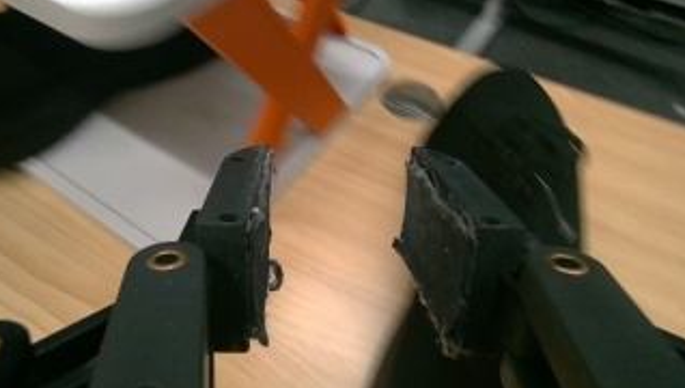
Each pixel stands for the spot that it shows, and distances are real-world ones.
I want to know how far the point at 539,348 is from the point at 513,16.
1860 millimeters

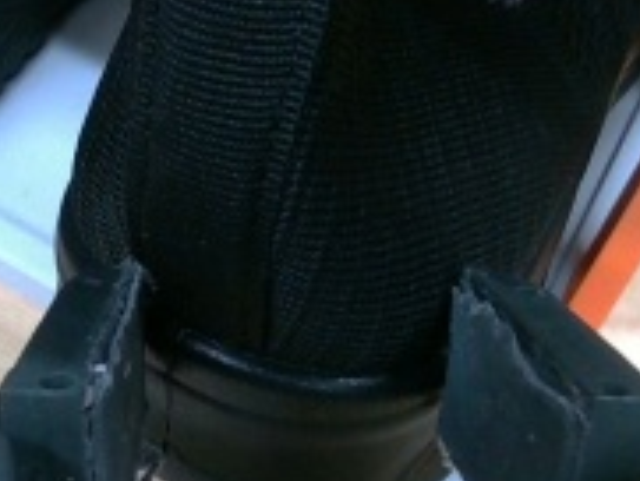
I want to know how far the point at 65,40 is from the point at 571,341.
170 millimeters

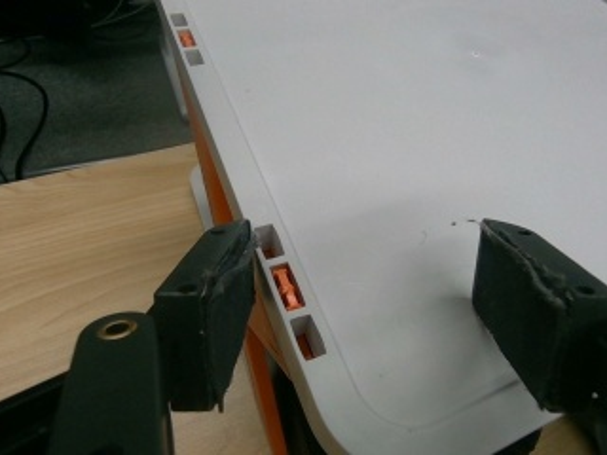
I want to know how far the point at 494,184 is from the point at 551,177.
28 millimeters

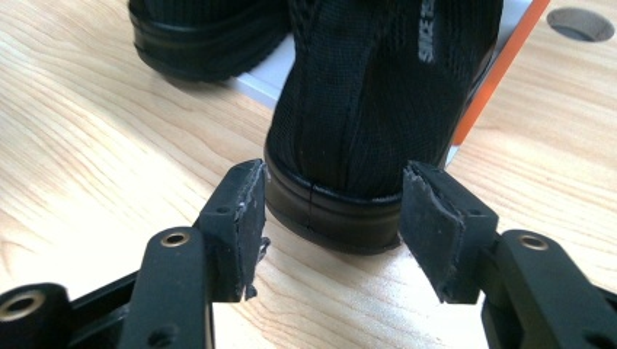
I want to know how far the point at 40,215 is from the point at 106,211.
38 millimeters

